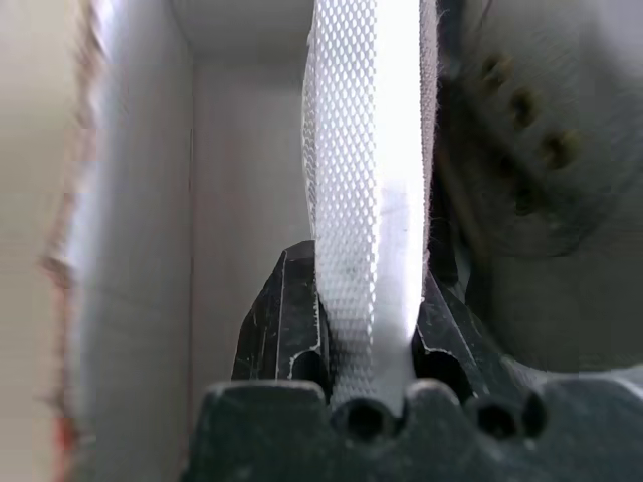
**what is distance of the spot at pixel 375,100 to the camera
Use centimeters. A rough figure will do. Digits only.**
6

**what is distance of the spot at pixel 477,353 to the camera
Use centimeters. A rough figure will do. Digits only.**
6

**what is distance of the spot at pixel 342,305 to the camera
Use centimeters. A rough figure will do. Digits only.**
6

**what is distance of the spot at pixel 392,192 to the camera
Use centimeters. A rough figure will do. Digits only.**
6

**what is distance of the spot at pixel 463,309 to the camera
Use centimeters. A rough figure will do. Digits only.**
7

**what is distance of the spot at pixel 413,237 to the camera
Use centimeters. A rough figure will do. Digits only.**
6

